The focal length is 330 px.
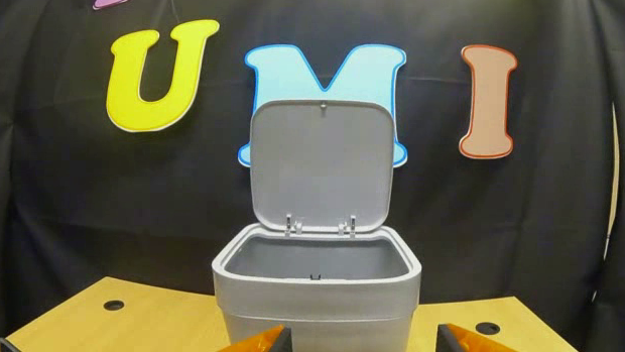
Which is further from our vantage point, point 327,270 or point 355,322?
point 327,270

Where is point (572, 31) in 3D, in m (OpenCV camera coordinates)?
(0.628, -0.441, 0.538)

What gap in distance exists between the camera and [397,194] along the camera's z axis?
0.656 meters

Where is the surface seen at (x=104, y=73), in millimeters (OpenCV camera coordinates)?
(-559, -309, 677)

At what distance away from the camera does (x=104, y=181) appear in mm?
706

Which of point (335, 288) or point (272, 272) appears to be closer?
point (335, 288)

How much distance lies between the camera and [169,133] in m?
0.681

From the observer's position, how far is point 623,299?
0.437 metres

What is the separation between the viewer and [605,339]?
45.0cm

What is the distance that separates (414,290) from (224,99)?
22.85 inches

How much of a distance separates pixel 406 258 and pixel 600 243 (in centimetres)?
66.4

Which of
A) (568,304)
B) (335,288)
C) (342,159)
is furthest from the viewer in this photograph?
(568,304)

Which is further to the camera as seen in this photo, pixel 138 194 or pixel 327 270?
pixel 138 194

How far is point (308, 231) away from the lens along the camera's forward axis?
451 millimetres

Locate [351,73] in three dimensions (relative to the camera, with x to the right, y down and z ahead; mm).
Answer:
(72, -237, 619)

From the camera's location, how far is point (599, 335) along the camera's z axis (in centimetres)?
47.2

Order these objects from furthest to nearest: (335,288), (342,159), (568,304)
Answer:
(568,304)
(342,159)
(335,288)

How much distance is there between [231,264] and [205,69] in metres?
0.526

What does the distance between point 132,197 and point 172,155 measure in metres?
0.167

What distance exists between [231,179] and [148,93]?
1.042 ft

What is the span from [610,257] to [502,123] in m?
0.481

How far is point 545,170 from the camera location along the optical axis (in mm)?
612

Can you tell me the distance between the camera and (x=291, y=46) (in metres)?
0.631
